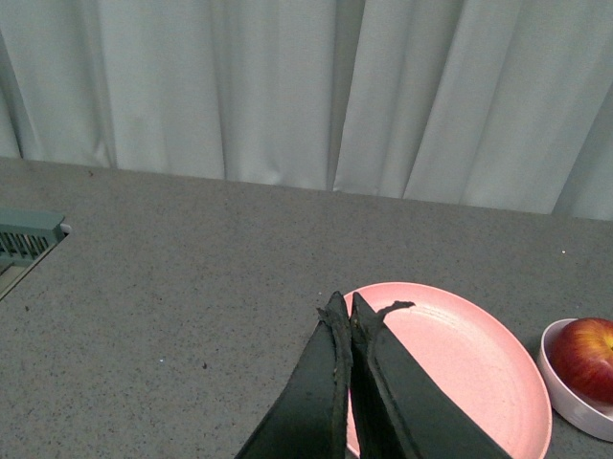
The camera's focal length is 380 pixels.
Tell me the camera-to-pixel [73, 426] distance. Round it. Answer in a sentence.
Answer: Seen from the camera, pixel [73, 426] lies at a depth of 33 cm.
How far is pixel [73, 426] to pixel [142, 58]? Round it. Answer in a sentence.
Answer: distance from pixel [73, 426] to pixel [142, 58] is roughly 52 cm
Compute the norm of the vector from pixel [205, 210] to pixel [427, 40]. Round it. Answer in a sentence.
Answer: Taking depth into account, pixel [205, 210] and pixel [427, 40] are 42 cm apart.
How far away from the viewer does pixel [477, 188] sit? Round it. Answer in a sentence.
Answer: Pixel [477, 188] appears at a camera distance of 67 cm.
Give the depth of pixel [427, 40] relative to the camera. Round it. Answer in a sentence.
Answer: In this image, the depth of pixel [427, 40] is roughly 54 cm.
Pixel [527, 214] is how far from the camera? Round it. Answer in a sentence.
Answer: Pixel [527, 214] is at a depth of 67 cm.
